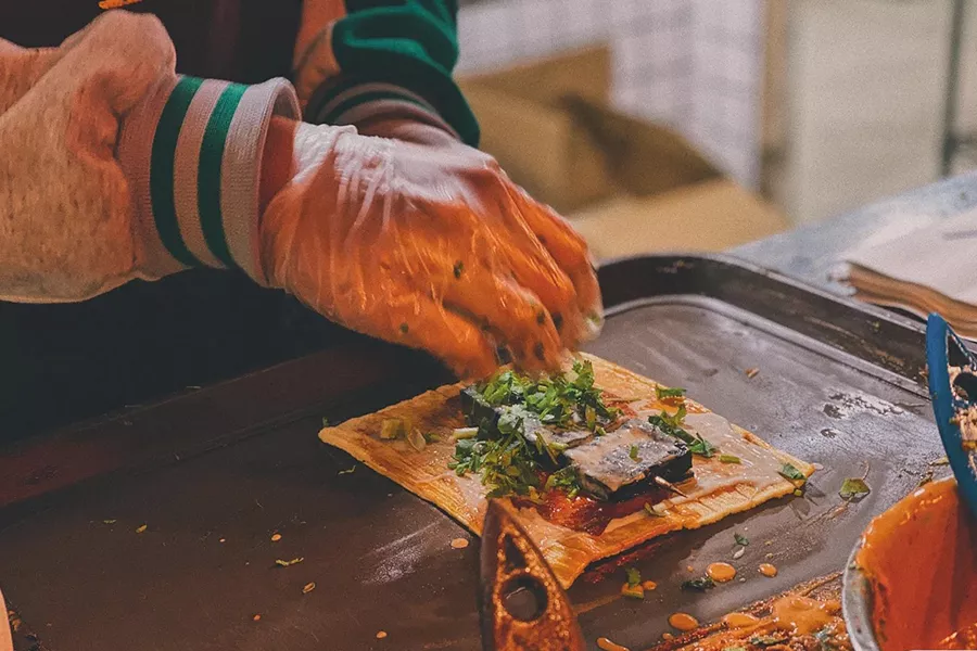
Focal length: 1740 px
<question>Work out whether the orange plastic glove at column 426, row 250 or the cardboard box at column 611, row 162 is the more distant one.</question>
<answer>Looks like the cardboard box.</answer>
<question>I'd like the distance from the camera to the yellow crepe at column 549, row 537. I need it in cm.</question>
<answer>It's 65.8 cm away.</answer>
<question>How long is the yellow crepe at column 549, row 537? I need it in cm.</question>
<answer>Estimated 19.7 cm.</answer>
